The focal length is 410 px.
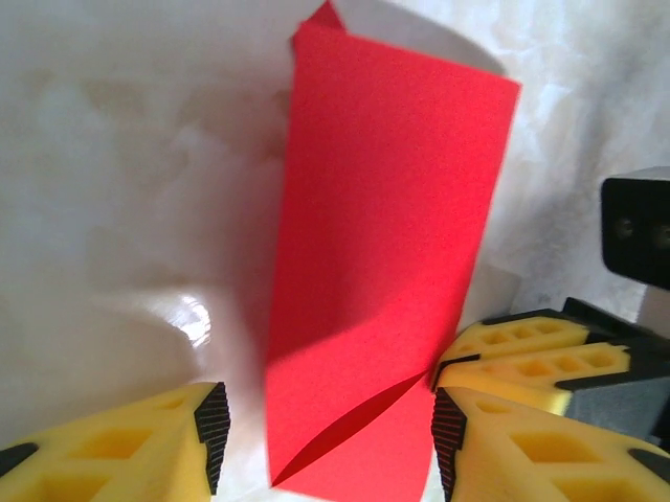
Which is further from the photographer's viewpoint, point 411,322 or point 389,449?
point 389,449

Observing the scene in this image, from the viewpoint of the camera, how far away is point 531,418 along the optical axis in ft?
0.24

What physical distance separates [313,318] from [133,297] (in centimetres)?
4.8

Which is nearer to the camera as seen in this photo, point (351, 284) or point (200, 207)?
point (200, 207)

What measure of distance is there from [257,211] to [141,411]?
0.05 m

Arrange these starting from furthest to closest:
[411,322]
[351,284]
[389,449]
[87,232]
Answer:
[389,449], [411,322], [351,284], [87,232]

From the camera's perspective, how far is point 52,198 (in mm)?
70

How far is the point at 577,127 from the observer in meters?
0.17

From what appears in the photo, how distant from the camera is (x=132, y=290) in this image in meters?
0.08

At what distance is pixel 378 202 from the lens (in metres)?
0.11

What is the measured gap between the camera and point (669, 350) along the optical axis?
0.14m

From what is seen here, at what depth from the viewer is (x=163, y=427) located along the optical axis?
0.07 meters

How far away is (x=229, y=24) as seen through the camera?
0.08 meters

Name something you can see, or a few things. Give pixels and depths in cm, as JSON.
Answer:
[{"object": "red paper", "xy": [387, 261], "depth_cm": 12.2}]

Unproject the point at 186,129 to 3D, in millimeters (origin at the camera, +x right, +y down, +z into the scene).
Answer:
(-27, -24, 79)

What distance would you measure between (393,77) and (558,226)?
0.443 feet

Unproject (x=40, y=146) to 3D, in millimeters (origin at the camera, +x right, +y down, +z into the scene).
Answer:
(-47, -18, 66)

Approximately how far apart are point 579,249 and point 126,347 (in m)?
0.22
